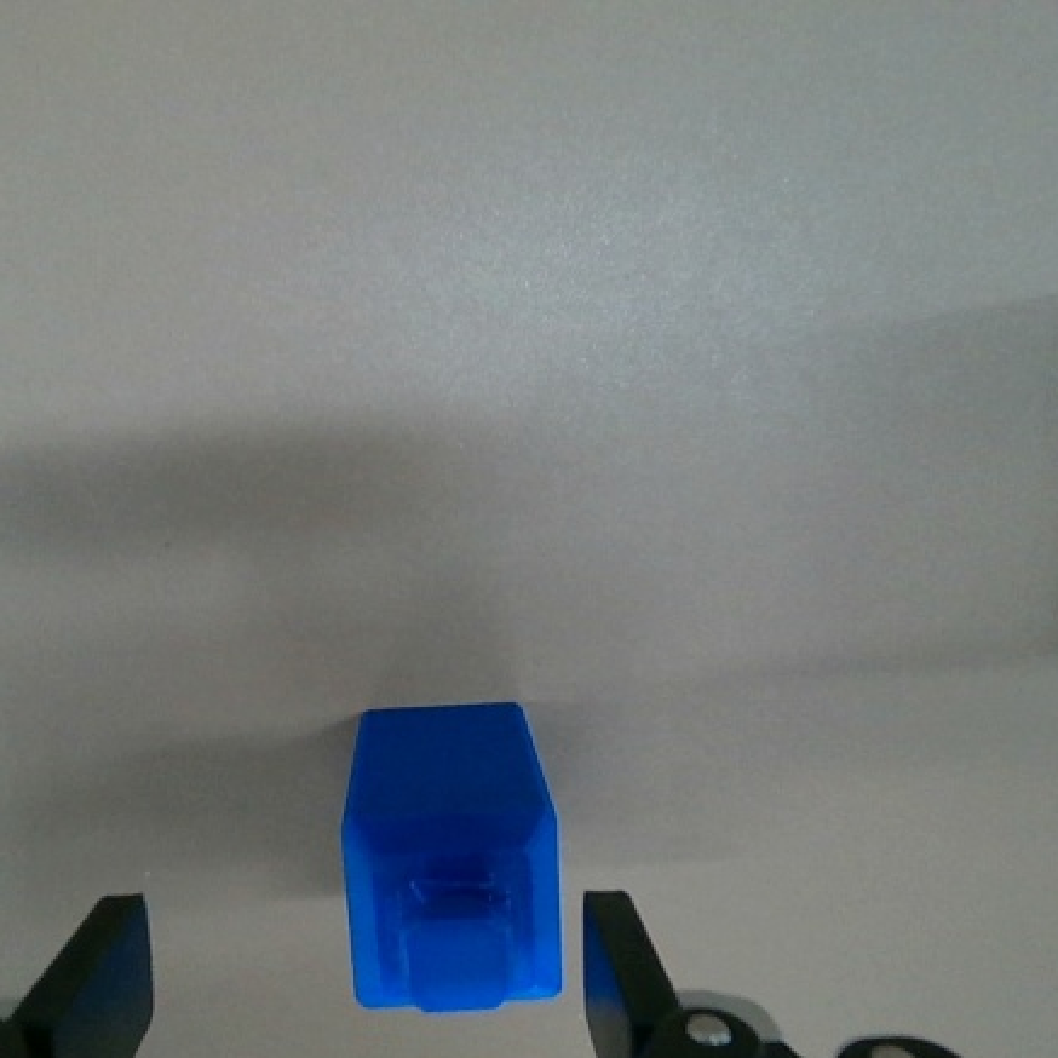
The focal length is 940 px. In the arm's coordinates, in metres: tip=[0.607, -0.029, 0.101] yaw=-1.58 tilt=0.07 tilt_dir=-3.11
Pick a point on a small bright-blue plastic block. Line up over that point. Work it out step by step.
Small bright-blue plastic block: at (451, 812)
Where the gripper would land: (387, 780)
Error right in the picture ≈ 0.014 m
Error up in the picture ≈ -0.003 m
Picture right, in the arm's axes = (cos(yaw), sin(yaw)) = (cos(-1.58), sin(-1.58)) = (-0.009, -1.000)
Picture up, in the arm's axes = (-sin(yaw), cos(yaw)) = (1.000, -0.009)
Move = error right × picture right + error up × picture up = 0.014 × (-0.009, -1.000) + (-0.003) × (1.000, -0.009) = (-0.003, -0.014) m
New position = tip + move = (0.607, -0.029) + (-0.003, -0.014) = (0.604, -0.043) m
Distance to move = √((-0.003)² + (-0.014)²) = 0.014 m
Lined up before moving (within 0.02 m)? 0.014 < 0.02, so yes
